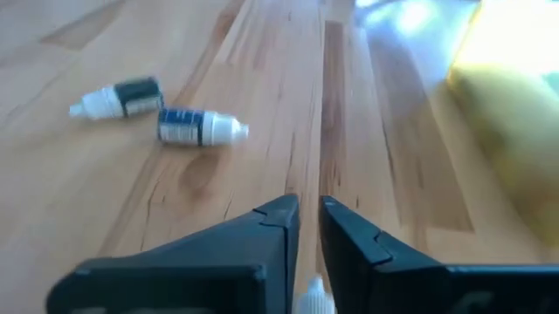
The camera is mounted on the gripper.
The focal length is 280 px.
1. What distance is there between the white cap at x=315, y=302 and the small bottle at x=128, y=98? Report lengths in cm. Digits only.
14.8
2. Before I do anything, I need to know how wide the small bottle at x=128, y=98 is. Report lengths in cm. Digits only.
1.8
3. Which of these is closer to the viewer: the small bottle at x=128, y=98 or the white cap at x=315, y=302?
white cap
